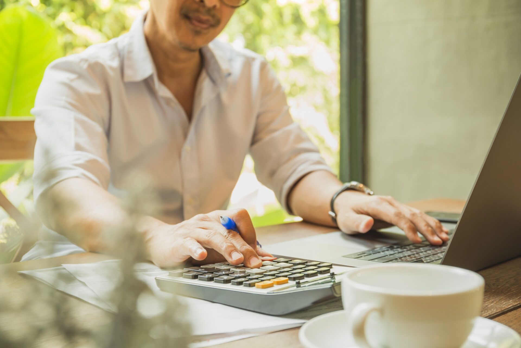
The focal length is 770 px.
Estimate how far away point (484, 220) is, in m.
0.834
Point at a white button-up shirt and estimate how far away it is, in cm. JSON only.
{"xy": [158, 132], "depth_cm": 132.9}
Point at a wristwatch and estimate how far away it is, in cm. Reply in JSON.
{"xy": [345, 188], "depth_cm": 118.3}
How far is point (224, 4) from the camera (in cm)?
131.9
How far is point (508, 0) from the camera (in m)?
1.928
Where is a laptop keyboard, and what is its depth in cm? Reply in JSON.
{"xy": [404, 252], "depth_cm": 94.0}
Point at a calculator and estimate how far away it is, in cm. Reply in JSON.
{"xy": [259, 285], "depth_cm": 74.2}
